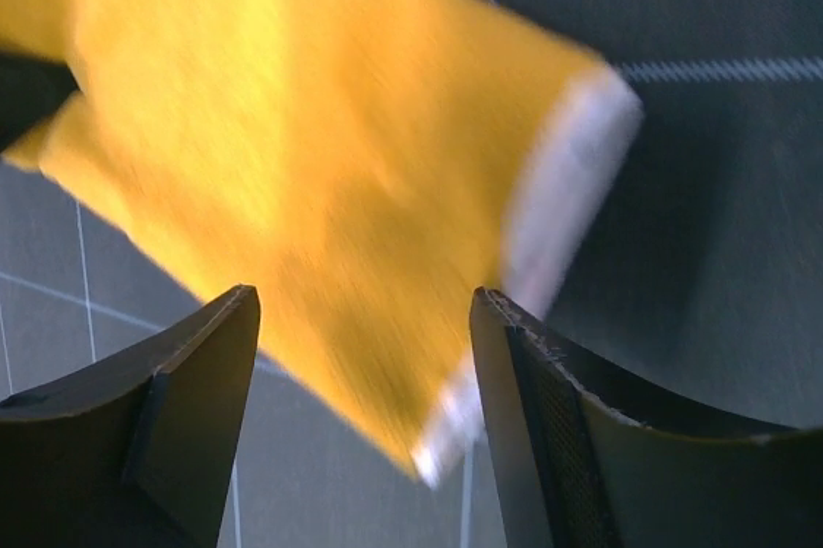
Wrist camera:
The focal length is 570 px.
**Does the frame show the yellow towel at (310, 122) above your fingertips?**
yes

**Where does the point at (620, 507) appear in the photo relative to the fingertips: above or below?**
below

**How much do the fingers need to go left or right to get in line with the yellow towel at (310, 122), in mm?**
left 17 mm

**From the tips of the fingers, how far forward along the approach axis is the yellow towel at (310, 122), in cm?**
approx. 5.9 cm

